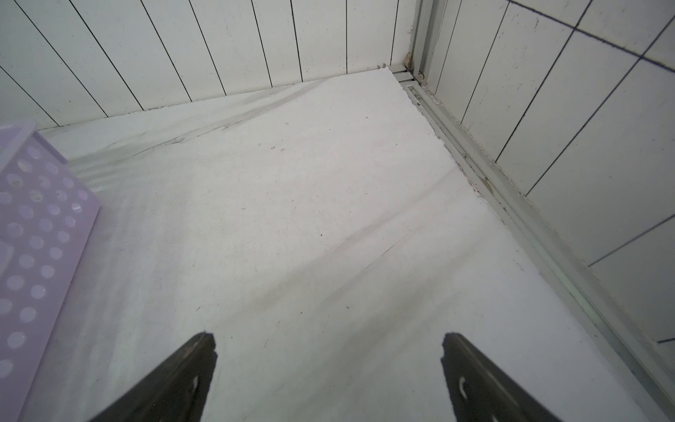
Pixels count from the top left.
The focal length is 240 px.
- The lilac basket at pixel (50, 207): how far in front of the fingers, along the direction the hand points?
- About 3.9 in
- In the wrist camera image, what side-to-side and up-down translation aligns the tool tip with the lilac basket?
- 8.5 in left, 0.3 in up
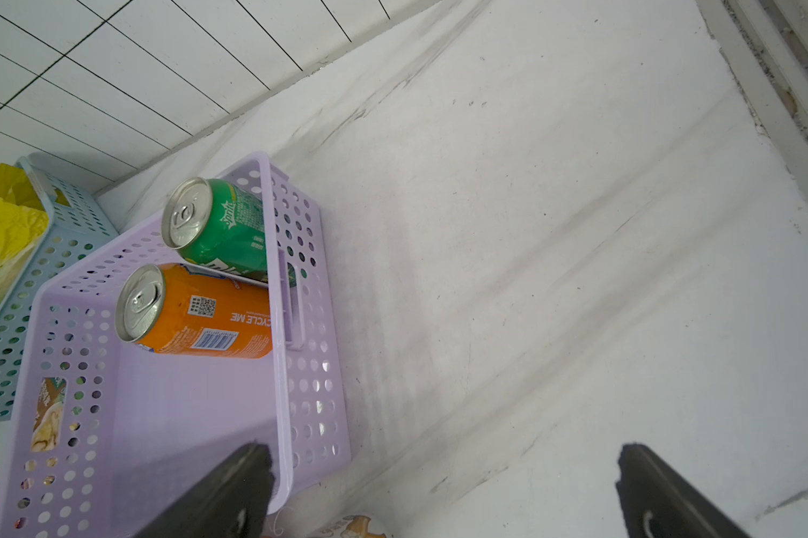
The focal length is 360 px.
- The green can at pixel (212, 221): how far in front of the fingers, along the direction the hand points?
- About 7.3 in
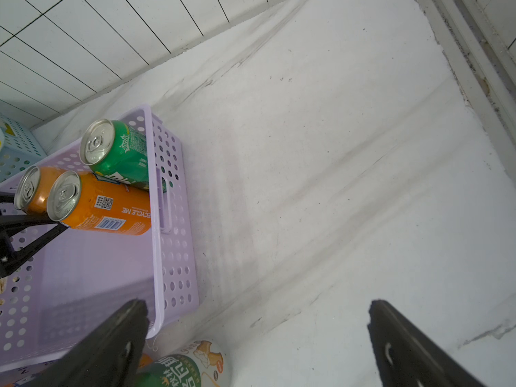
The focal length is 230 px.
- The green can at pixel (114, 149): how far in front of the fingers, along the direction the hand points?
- About 7.2 in
